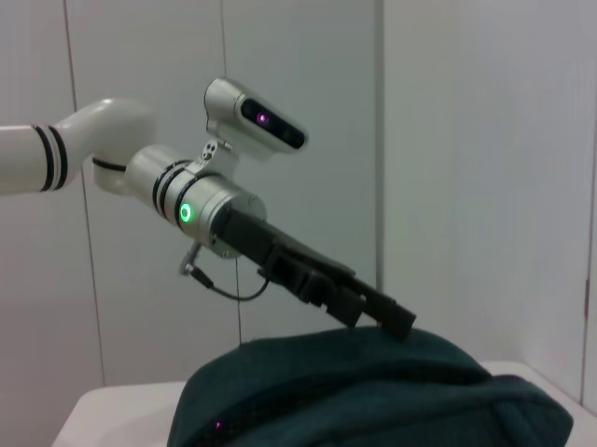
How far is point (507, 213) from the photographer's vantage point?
2.466 feet

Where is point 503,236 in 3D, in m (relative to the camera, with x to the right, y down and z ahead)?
(0.268, 0.015, 0.768)

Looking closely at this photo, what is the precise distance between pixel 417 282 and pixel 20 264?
86.7cm

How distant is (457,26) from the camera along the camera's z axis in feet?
2.804

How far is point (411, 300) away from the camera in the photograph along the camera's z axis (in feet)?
3.780

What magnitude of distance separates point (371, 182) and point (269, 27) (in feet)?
1.326

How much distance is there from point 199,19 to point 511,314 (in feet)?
2.742

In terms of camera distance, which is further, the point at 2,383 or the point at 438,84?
the point at 2,383

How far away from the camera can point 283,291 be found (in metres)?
1.341

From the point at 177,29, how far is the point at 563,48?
80.1 centimetres

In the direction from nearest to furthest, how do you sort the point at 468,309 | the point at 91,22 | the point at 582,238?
1. the point at 582,238
2. the point at 468,309
3. the point at 91,22

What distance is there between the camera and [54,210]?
4.067ft

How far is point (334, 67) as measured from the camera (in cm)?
121.6

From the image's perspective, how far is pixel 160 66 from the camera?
1180 mm

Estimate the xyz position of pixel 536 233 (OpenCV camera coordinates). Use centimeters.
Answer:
(28.1, 1.0, 69.0)

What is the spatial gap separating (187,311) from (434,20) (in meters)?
0.829

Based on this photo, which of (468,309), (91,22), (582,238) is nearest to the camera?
(582,238)

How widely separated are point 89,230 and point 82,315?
205 millimetres

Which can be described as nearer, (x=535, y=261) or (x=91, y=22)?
(x=535, y=261)

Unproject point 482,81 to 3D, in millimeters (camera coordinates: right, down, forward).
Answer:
(248, -201, 793)

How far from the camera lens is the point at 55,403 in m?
1.362

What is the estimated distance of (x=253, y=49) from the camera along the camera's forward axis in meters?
1.191
